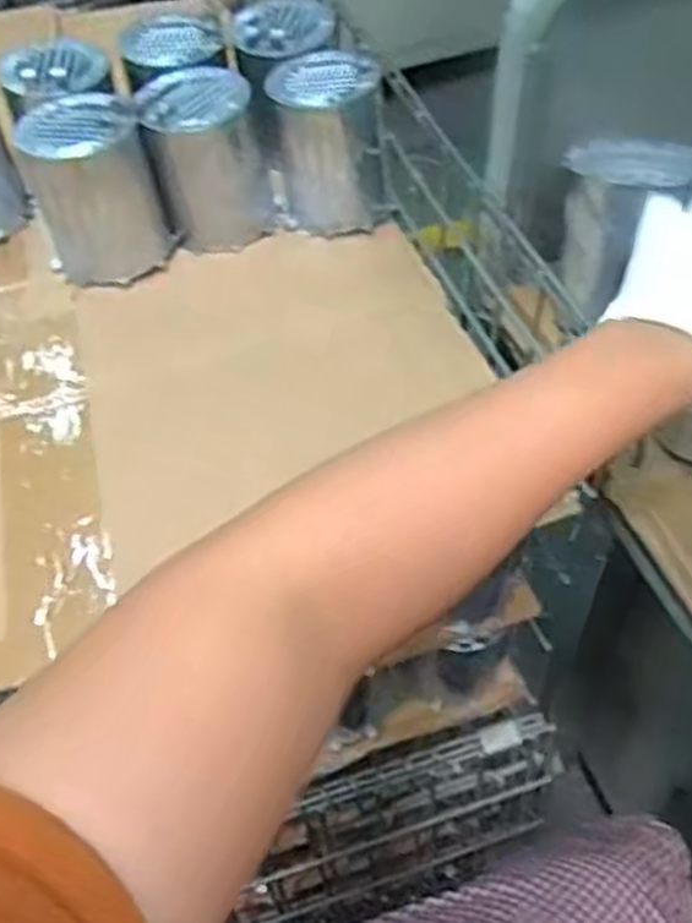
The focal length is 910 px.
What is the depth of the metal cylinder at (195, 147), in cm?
73.6
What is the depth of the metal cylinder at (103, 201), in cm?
71.4
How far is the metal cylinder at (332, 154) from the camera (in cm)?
75.1
